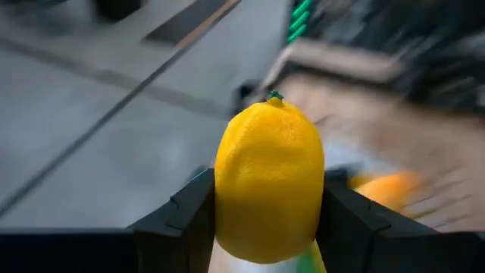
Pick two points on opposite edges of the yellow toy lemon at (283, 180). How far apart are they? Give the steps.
True size: about 3.7 cm
Edge pixels: (215, 180), (323, 180)
Size in pixels = 323 - 215 = 108 px
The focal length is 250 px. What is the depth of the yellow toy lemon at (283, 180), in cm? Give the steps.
Distance from the camera = focal length * true size / size in pixels = 250 * 3.7 / 108 = 8.6 cm
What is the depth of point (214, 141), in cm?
168.6
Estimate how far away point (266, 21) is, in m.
2.802
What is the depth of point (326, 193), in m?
0.084
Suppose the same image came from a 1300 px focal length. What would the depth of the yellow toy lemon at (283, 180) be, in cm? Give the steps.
Distance from the camera = focal length * true size / size in pixels = 1300 * 3.7 / 108 = 44.5 cm
